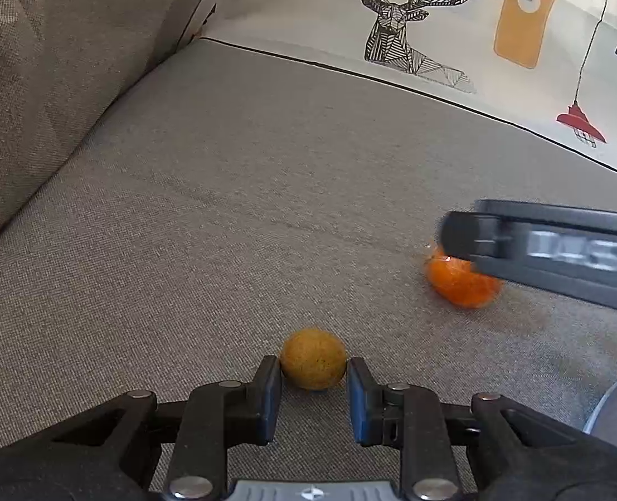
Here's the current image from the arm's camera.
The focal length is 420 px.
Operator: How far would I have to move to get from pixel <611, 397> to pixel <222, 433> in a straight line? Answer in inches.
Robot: around 7.6 in
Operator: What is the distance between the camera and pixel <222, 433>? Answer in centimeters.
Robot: around 7.8 cm
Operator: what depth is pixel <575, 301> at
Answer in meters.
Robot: around 0.235 m
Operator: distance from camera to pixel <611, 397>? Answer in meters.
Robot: around 0.160 m
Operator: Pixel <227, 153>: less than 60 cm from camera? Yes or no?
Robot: yes
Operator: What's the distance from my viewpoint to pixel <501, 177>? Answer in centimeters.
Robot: around 30.2 cm
